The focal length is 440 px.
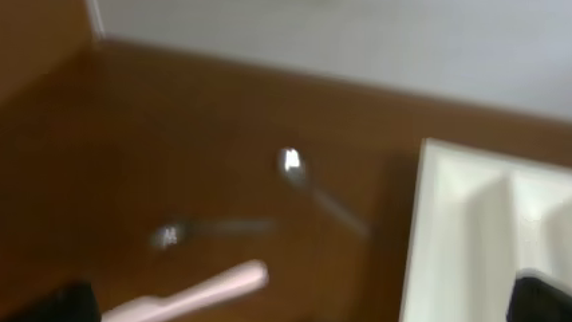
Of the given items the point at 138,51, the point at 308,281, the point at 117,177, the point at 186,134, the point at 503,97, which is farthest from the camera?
the point at 138,51

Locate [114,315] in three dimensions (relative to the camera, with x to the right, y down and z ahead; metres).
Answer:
(-0.147, 0.133, 0.384)

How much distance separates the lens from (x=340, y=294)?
0.401 meters

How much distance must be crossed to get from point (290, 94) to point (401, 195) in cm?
23.9

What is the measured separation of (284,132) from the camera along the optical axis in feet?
1.895

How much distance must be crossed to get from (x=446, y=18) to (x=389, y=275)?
362mm

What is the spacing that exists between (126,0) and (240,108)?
286mm

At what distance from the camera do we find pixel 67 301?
0.087 metres

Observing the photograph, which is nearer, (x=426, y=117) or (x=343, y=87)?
(x=426, y=117)

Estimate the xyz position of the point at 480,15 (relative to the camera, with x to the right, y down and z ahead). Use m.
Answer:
(0.258, -0.193, 0.557)

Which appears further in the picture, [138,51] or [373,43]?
[138,51]

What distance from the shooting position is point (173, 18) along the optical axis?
2.307 ft

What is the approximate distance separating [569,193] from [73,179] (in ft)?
1.792

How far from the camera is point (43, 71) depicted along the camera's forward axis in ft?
2.207

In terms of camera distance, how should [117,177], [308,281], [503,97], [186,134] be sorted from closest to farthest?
[308,281] < [117,177] < [186,134] < [503,97]

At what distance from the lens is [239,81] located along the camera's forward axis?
0.667 m

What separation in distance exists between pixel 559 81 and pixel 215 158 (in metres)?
0.478

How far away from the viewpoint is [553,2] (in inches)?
20.43

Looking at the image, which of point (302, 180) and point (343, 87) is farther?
point (343, 87)

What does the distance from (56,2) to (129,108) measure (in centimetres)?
22.4

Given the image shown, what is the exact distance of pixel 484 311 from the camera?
38.5 centimetres

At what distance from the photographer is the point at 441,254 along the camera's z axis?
1.416 feet

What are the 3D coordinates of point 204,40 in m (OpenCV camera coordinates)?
(-0.134, -0.197, 0.713)
